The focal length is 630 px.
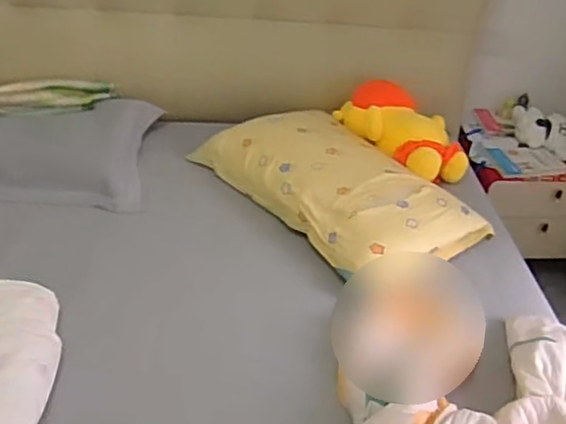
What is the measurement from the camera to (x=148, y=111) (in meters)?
1.802

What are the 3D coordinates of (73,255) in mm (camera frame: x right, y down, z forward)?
(-472, 100, 1464)

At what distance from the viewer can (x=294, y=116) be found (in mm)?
1858

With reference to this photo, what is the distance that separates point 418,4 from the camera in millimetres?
1891

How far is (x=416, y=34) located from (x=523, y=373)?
117.6 centimetres

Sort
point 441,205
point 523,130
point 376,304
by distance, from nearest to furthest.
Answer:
point 376,304 → point 441,205 → point 523,130

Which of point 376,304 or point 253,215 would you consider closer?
point 376,304

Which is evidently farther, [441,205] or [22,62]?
[22,62]

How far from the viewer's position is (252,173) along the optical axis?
5.313ft

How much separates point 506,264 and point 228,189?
731 mm

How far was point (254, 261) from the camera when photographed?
1476 millimetres

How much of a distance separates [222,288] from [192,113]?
0.760 meters

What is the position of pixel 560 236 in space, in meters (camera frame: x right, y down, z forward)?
(0.935, 0.081, 2.032)

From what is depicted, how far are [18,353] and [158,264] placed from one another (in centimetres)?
43.2

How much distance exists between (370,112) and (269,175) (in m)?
0.351

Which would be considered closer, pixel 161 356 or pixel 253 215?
pixel 161 356

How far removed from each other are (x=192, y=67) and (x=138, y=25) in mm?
197

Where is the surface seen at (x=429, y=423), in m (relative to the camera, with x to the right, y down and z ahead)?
(0.241, 0.348, 0.999)

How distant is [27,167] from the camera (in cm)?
156.9

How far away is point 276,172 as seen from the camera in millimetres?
1569

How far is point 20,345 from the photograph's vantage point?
110.9 centimetres

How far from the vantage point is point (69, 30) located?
5.875 ft

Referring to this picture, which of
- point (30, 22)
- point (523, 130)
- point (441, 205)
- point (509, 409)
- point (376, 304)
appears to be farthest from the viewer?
point (523, 130)
